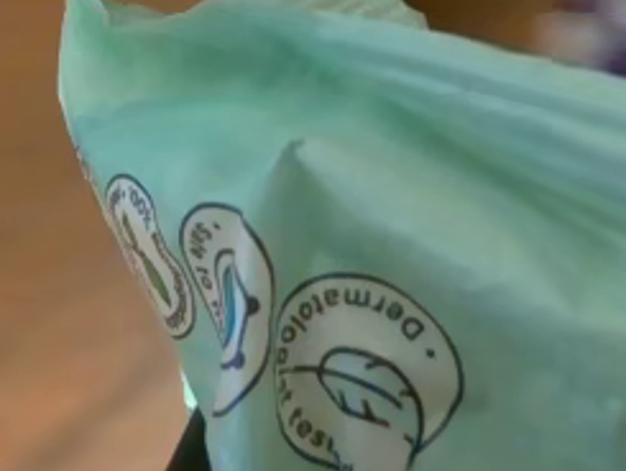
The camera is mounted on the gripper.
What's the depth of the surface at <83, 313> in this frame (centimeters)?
16.7 centimeters.

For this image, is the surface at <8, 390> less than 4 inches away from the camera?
No.

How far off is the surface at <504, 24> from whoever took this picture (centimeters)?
13.0 centimeters.

